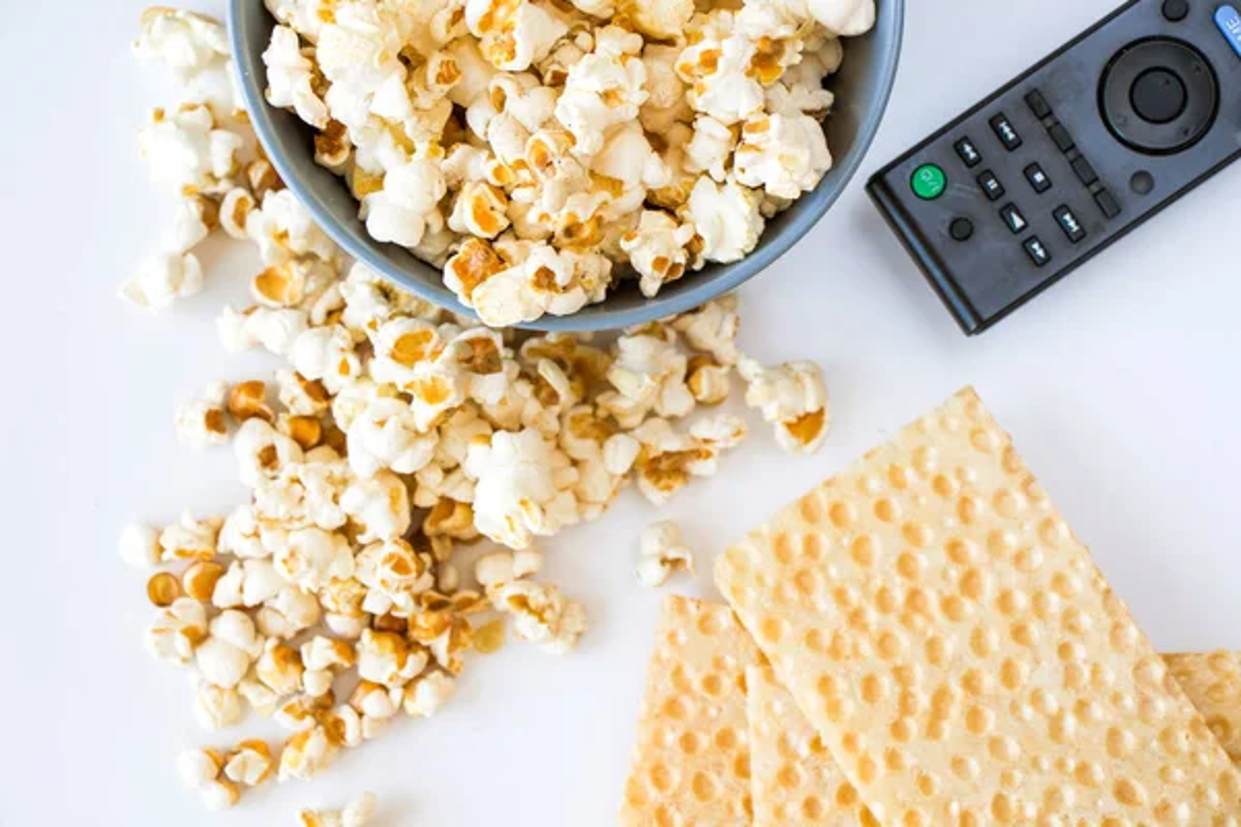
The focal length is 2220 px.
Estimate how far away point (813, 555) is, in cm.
53.1
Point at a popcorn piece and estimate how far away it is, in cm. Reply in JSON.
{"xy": [602, 89], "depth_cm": 47.9}
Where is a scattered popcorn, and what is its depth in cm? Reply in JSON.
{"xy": [791, 402], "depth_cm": 54.3}
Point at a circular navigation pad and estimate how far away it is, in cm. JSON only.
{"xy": [1159, 96], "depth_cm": 53.6}
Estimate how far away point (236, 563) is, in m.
0.552
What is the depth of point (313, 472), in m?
0.540
